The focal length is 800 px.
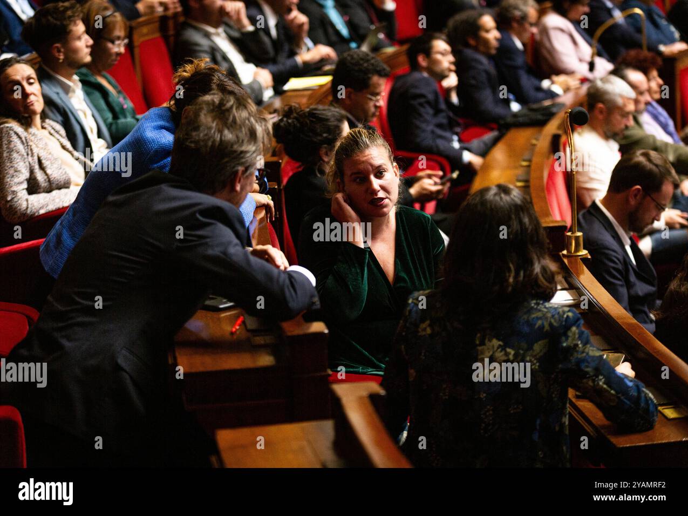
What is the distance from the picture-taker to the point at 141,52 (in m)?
3.79

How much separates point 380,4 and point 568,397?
431 cm

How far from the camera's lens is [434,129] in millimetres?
3921

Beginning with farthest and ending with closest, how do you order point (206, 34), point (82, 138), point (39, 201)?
1. point (206, 34)
2. point (82, 138)
3. point (39, 201)

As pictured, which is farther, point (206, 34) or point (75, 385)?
point (206, 34)

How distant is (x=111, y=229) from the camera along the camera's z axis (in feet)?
4.28

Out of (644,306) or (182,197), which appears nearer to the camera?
(182,197)

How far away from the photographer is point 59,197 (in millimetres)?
2455

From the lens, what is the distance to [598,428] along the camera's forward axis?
1401 millimetres

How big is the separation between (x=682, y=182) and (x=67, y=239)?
307 centimetres

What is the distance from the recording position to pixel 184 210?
127 cm

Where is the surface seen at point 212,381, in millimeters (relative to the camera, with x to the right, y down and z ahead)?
(-214, 201, 1306)

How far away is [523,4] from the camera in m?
5.03

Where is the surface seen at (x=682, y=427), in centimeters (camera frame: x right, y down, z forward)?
(60, 30, 142)

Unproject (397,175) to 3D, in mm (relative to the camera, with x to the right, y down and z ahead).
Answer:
(127, -194, 1895)

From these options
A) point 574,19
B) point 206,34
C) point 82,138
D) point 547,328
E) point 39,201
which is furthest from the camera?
point 574,19

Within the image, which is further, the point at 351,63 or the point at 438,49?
the point at 438,49

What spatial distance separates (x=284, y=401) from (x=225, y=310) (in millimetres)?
289

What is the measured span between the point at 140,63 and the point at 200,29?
0.33m

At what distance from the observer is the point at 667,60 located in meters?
4.99

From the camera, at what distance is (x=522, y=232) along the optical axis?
1250 millimetres

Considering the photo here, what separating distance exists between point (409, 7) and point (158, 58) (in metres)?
2.40

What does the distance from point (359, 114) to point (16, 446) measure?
1985 millimetres
